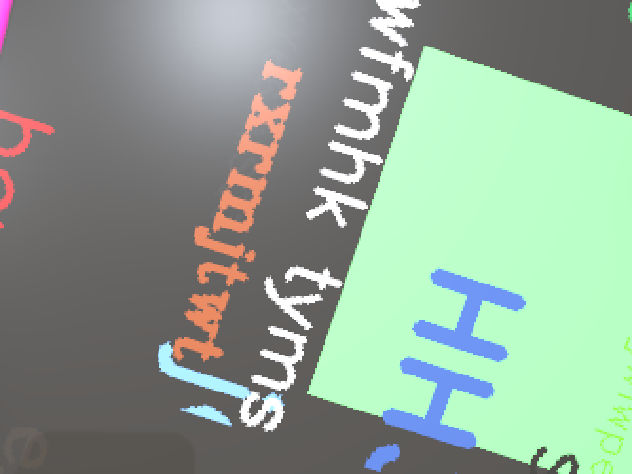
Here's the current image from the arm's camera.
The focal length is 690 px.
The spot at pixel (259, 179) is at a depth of 8 in.
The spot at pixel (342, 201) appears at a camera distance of 8 in.
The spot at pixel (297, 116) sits 8 in from the camera.
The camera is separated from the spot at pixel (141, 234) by 8 in.
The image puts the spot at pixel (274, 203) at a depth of 8 in.
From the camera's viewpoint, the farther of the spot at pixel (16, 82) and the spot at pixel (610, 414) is the spot at pixel (610, 414).
